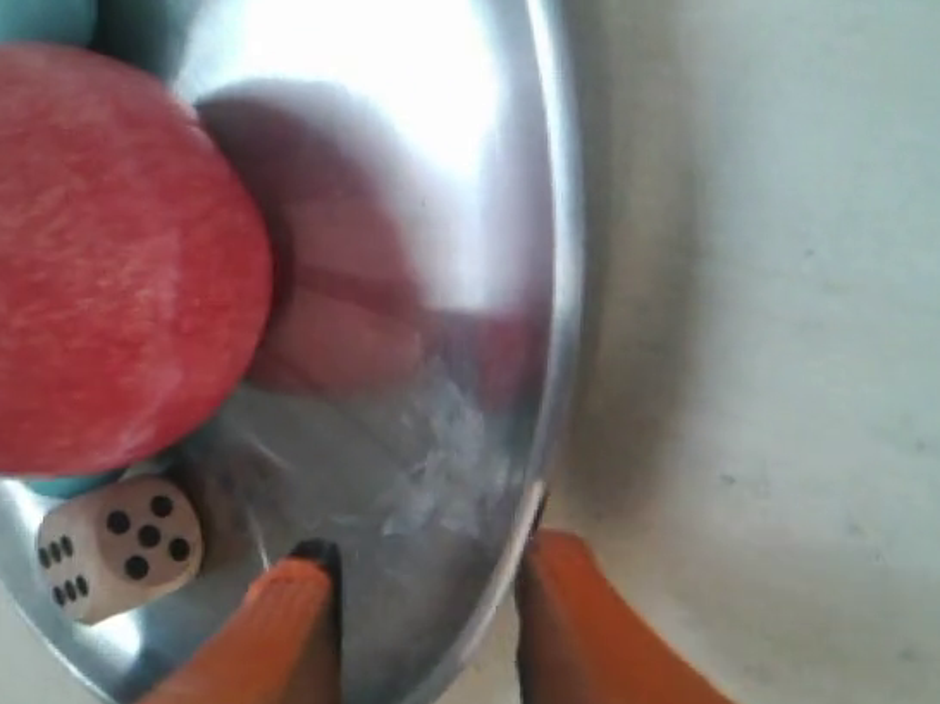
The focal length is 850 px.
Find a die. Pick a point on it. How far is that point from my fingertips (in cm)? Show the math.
Where the fingertips would meet: pixel (434, 603), depth ≈ 12.0 cm
Die: pixel (121, 546), depth ≈ 19.2 cm
Ahead = object depth − fingertip depth = 19.2 − 12.0 = 7.2 cm
Right of the fingertips ≈ -7.1 cm
Down from the fingertips ≈ 0.6 cm
Straight-line distance = √(ahead² + right² + down²) = √(7.2² + (-7.1)² + 0.6²) = 10.1 cm
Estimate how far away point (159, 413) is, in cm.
14.7
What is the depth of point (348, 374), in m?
0.17
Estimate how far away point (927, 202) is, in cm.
10.2
